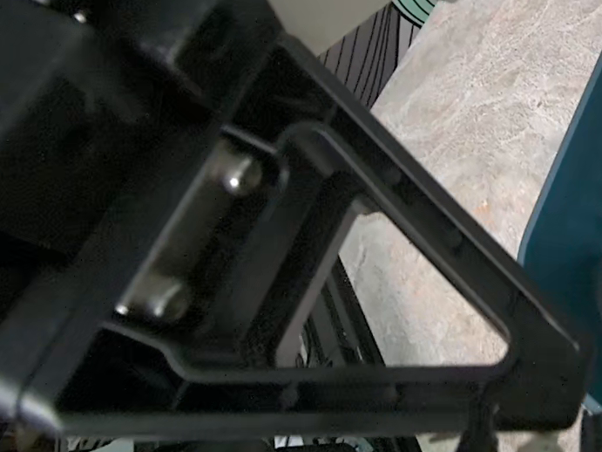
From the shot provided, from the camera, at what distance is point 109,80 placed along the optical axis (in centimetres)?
10.0

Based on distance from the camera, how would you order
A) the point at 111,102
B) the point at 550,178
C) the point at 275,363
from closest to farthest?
the point at 111,102 → the point at 275,363 → the point at 550,178

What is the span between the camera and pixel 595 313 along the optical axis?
1.038ft

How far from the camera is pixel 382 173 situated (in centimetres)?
11.1

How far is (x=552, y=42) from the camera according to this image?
391mm

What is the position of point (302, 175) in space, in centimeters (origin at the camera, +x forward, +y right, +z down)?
(12.0, 0.1, -0.9)

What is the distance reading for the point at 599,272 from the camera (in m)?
0.319

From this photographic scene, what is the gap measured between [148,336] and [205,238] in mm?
16

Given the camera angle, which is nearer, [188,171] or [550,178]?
[188,171]

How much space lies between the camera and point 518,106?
410 mm

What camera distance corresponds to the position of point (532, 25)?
16.24 inches

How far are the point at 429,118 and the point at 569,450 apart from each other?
0.351 meters

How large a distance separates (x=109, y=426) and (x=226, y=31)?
57mm

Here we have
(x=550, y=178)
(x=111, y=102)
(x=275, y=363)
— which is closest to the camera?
(x=111, y=102)

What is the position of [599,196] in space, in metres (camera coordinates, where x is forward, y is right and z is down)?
(0.310, 0.166, -0.011)

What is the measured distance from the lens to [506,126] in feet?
1.369

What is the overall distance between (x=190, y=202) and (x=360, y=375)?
38 mm

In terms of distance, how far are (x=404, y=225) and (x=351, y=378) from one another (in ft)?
0.082

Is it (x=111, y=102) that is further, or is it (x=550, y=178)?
(x=550, y=178)

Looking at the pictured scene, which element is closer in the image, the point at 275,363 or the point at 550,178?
the point at 275,363

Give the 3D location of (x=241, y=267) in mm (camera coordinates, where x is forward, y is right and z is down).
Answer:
(118, -9, 6)

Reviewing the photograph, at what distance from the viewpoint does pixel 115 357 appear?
0.110 m

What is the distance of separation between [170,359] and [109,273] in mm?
15
